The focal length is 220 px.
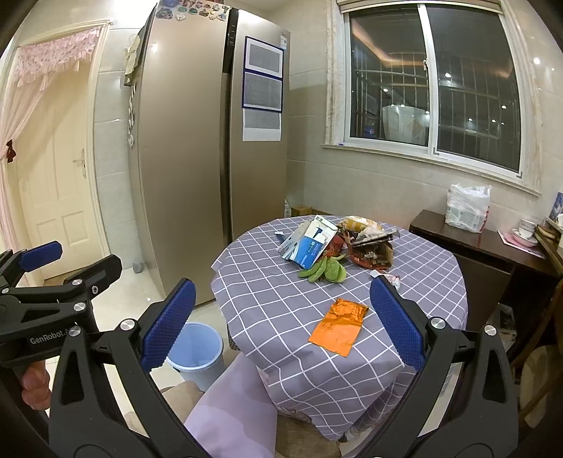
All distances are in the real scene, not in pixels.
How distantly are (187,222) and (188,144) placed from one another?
37.4cm

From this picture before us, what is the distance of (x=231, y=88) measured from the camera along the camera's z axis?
0.95m

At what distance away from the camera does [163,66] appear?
0.68 metres

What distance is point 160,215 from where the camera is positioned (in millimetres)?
895

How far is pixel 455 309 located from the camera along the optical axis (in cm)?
27.4

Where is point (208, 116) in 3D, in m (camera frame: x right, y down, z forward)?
(-0.359, -0.487, 0.922)

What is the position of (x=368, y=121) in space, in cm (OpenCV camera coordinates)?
(64.2, -72.8, 142.9)

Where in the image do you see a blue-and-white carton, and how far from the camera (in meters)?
[310,243], 0.425 meters

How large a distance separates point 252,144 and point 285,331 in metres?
1.06

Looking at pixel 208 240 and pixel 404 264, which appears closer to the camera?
pixel 404 264

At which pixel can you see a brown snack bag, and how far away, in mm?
(373, 254), 454 mm

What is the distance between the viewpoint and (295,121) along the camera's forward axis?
68.60 inches

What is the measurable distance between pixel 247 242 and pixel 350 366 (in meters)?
0.37

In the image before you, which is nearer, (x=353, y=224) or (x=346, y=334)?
(x=346, y=334)

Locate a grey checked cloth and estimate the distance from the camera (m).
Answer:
(267, 282), 0.376 m

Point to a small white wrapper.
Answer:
(391, 280)

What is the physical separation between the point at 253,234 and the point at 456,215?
0.98 meters

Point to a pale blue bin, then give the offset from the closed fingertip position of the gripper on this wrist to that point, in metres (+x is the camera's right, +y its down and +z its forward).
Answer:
[197, 349], offset (-0.388, 0.558, 0.671)

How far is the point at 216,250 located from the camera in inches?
46.25

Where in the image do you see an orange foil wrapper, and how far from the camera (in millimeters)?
[339,326], 266 millimeters

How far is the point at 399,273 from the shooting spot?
0.40 m

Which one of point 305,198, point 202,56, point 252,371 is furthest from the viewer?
point 305,198

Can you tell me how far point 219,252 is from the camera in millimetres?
1194
